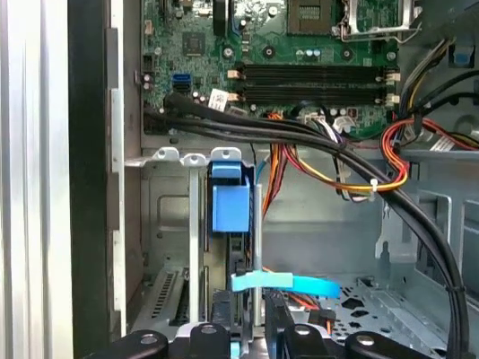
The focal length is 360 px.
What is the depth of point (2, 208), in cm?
35.8
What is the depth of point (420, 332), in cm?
25.9
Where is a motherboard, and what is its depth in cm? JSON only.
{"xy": [246, 21], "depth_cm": 33.5}
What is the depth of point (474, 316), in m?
0.24
